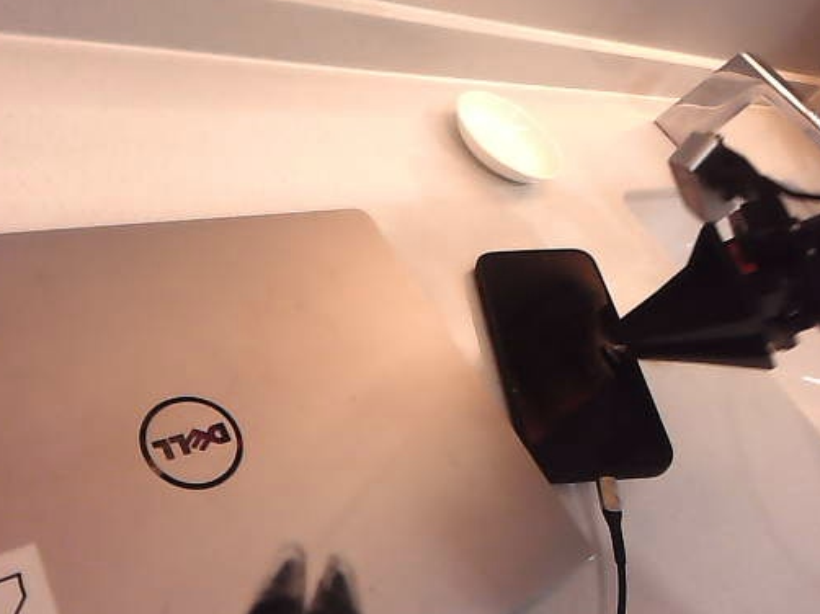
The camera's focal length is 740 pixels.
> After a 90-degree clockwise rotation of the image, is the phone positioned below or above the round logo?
Below
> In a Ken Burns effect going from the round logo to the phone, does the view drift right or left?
Right
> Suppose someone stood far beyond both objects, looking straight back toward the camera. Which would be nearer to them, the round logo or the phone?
The phone
